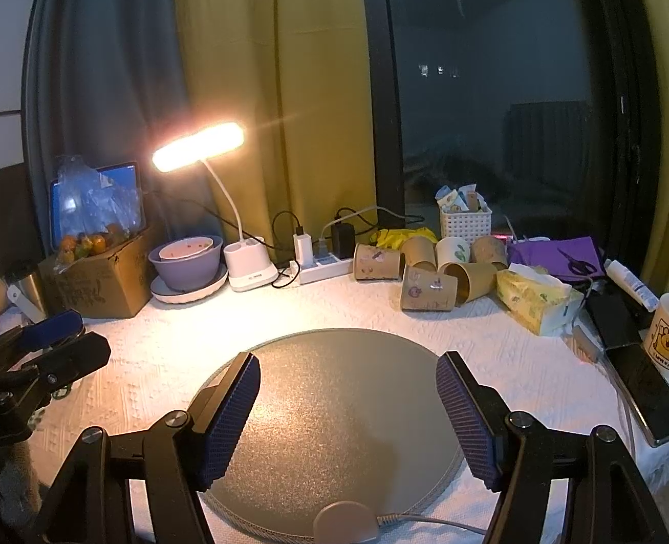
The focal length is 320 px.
Is pixel (611, 175) nearer to the camera than pixel (371, 286), or the other way round? Answer in a sentence. -> Of pixel (371, 286) and pixel (611, 175), nearest the camera position is pixel (371, 286).
Find the depth of pixel (417, 450). (Unit: mm) A rough figure will do. Answer in a sentence. -> As far as I can tell, pixel (417, 450) is 250mm from the camera.
If I'm looking through this camera, how far away is pixel (323, 525) in mm? A rough figure will do. Tell me briefly. -> The camera sees pixel (323, 525) at a depth of 183mm.
I'm checking: pixel (296, 241) further than 2000mm from the camera? (yes/no) -> No.
Pixel (237, 458) — depth in mm? A rough figure will do. Answer in a sentence. -> Relative to the camera, pixel (237, 458) sits at a depth of 258mm.
Depth reading at pixel (324, 184) in mm? A rough figure will do. Tell me briefly. -> The camera sees pixel (324, 184) at a depth of 624mm.
Based on this photo, what's the distance between pixel (417, 450) and pixel (237, 458) in mm? A rough figure will do. Answer in a sentence. -> In the real scene, pixel (417, 450) and pixel (237, 458) are separated by 172mm, point to point.
